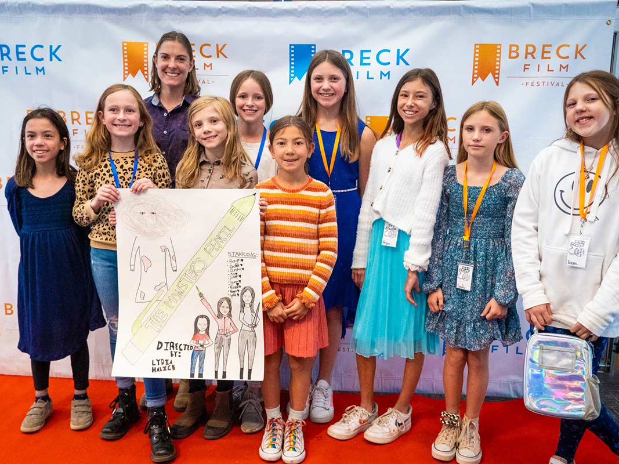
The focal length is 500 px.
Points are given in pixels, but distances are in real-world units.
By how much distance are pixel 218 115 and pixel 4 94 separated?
158 cm

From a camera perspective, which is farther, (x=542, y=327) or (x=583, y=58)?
(x=583, y=58)

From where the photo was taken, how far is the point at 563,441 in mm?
2167

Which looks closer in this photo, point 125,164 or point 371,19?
point 125,164

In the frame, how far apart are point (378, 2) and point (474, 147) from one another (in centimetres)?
112

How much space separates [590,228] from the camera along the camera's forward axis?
6.25ft

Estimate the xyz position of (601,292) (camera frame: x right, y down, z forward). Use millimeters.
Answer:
(1091, 224, 1879)

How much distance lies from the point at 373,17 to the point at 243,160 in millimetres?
1175

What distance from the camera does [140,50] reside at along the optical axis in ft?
9.32

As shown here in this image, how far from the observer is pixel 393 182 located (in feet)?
7.36

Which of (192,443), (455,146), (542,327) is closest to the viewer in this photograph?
(542,327)

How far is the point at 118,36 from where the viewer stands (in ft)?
9.30

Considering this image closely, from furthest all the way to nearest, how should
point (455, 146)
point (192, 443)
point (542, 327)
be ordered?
1. point (455, 146)
2. point (192, 443)
3. point (542, 327)

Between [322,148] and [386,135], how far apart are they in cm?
32

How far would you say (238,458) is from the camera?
2262 millimetres

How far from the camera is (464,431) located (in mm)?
2292

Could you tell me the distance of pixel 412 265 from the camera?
7.20 feet

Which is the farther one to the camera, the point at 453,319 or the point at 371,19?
the point at 371,19

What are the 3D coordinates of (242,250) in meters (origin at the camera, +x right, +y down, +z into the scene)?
(-0.29, 0.08, 2.14)

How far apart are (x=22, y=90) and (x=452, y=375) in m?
2.84

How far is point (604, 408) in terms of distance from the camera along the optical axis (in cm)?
213

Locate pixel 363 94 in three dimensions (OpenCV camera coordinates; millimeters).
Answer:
(307, -786, 2849)

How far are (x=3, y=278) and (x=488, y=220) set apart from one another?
2.83 metres
